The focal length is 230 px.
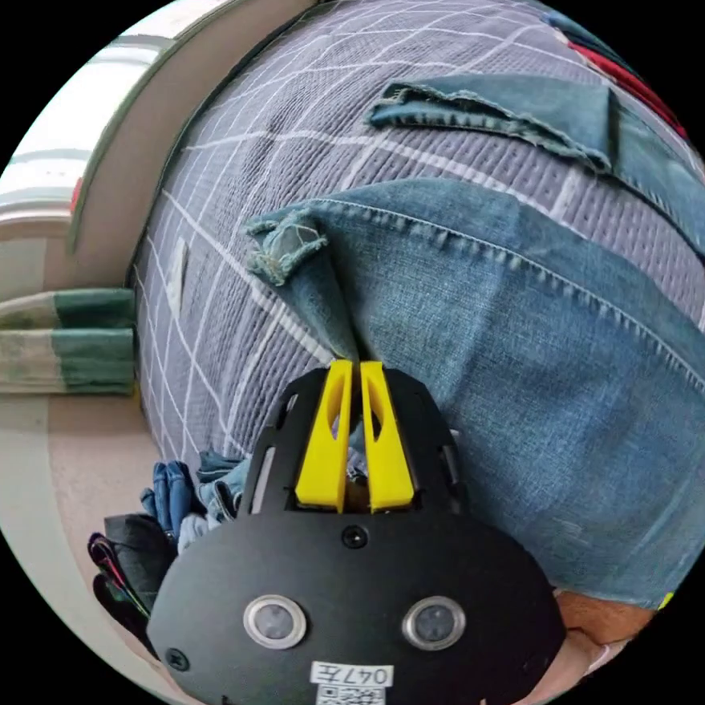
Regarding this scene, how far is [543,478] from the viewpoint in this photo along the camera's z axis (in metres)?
0.112

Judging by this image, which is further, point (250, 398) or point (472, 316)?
point (250, 398)

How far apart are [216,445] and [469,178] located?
50.9 centimetres

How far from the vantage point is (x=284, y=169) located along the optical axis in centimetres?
23.0

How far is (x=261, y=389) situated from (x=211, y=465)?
213 mm

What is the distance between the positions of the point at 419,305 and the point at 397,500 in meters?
0.134

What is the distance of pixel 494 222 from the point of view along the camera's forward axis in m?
0.127

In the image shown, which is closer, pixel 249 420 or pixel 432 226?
pixel 432 226

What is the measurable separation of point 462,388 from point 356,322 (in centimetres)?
9.7

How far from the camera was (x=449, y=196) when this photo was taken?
0.460 feet

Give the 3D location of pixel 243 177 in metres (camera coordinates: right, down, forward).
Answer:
(-0.180, -0.288, 0.281)

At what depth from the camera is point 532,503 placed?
0.113 meters

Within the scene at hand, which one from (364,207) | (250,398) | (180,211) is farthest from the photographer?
(180,211)

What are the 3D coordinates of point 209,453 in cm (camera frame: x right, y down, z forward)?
(-26.6, 18.3, 34.3)

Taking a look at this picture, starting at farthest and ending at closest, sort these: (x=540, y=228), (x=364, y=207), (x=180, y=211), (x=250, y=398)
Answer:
(x=180, y=211) > (x=250, y=398) > (x=364, y=207) > (x=540, y=228)

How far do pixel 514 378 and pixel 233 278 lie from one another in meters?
0.344

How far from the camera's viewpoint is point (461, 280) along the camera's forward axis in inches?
5.67

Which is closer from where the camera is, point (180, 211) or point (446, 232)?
point (446, 232)

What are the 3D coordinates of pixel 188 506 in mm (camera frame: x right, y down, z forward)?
(-212, 193, 201)

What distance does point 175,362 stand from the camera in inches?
17.27

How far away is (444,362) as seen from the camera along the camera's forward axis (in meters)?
0.154

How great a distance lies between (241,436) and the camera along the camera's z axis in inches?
11.23

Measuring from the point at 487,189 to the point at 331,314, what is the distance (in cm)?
16.0
